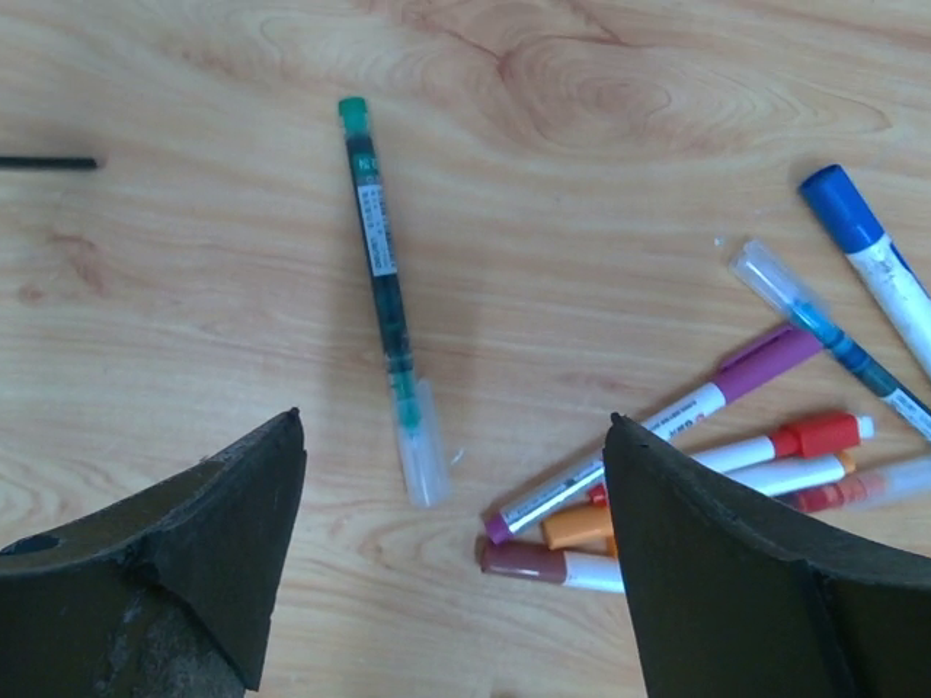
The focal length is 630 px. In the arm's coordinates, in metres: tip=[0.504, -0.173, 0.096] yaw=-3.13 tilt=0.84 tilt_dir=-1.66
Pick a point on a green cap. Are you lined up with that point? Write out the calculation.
Green cap: pixel (352, 109)
Spot straight below the gripper: (432, 391)
Gap right in the image ≈ -0.028 m
Gap up in the image ≈ 0.094 m
Image right, in the arm's axes = (cos(yaw), sin(yaw)) = (cos(-3.13), sin(-3.13)) = (-1.000, -0.012)
Image up, in the arm's axes = (-sin(yaw), cos(yaw)) = (0.012, -1.000)
Move = gap right × image right + gap up × image up = -0.028 × (-1.000, -0.012) + 0.094 × (0.012, -1.000) = (0.029, -0.094) m
New position = tip + move = (0.504, -0.173) + (0.029, -0.094) = (0.533, -0.267) m
Distance to move = √(0.029² + (-0.094)²) = 0.098 m
Lined up (within 0.02 m)? 0.098 ≥ 0.02, so no
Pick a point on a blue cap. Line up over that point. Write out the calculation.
Blue cap: pixel (828, 189)
Spot straight below the gripper: (432, 391)
Gap right in the image ≈ 0.141 m
Gap up in the image ≈ 0.073 m
Image right, in the arm's axes = (cos(yaw), sin(yaw)) = (cos(-3.13), sin(-3.13)) = (-1.000, -0.012)
Image up, in the arm's axes = (-sin(yaw), cos(yaw)) = (0.012, -1.000)
Move = gap right × image right + gap up × image up = 0.141 × (-1.000, -0.012) + 0.073 × (0.012, -1.000) = (-0.140, -0.075) m
New position = tip + move = (0.504, -0.173) + (-0.140, -0.075) = (0.364, -0.248) m
Distance to move = √((-0.140)² + (-0.075)²) = 0.159 m
Lined up before the move (within 0.02 m)? 0.159 ≥ 0.02, so no
